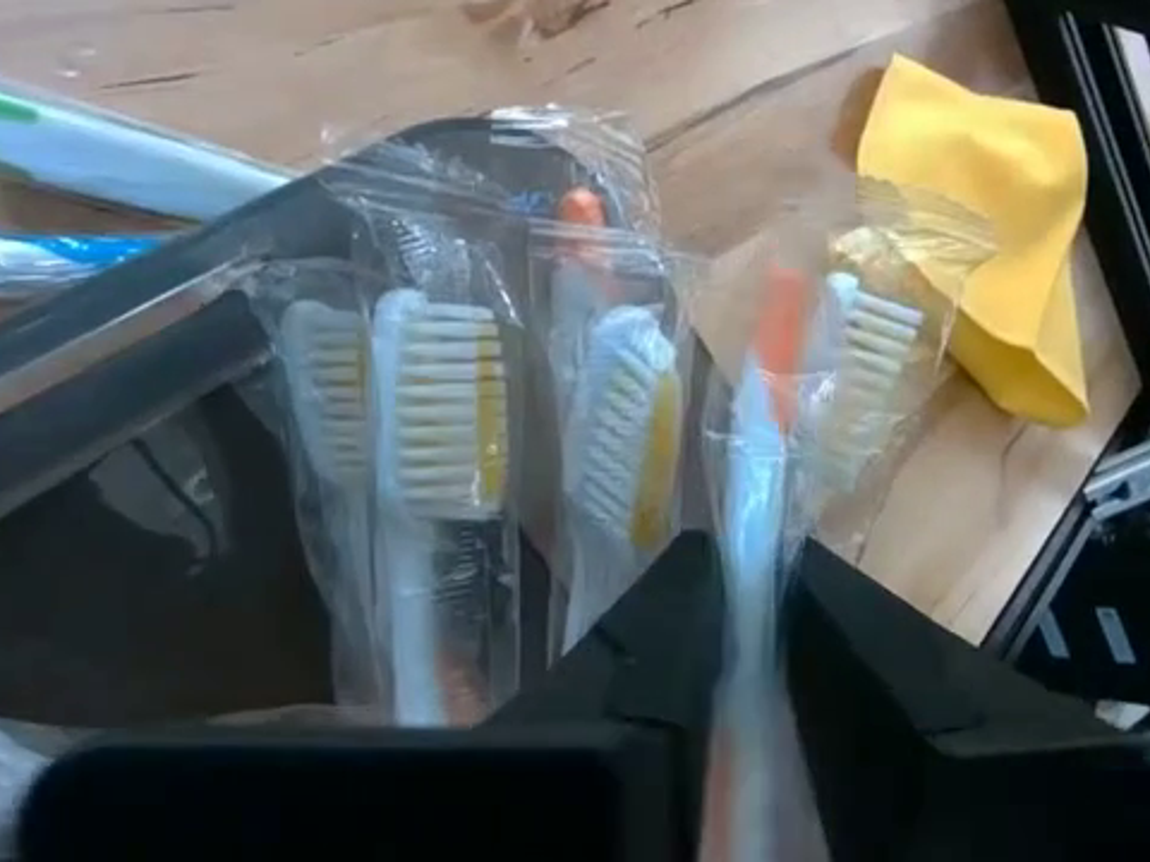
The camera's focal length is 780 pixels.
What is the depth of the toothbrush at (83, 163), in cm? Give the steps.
True size ≈ 1.5 cm
Opposite edges: (76, 193), (95, 114)
Size in pixels = √((95 - 76)² + (193 - 114)²) = 81 px
Distance from the camera = focal length · true size / size in pixels = 780 · 1.5 / 81 = 14.4 cm
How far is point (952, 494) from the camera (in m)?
0.311
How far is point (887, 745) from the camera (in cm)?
6.1
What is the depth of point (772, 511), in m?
0.094
